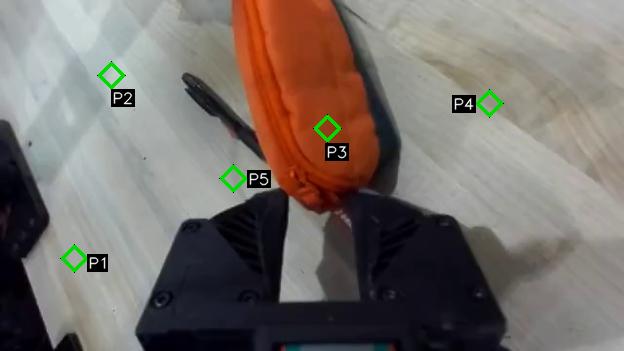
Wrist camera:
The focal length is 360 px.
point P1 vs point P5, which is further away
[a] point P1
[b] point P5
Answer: a
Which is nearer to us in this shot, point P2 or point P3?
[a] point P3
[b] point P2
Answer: a
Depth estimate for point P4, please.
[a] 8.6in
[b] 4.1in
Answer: a
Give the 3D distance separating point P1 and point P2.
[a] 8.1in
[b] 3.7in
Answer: a
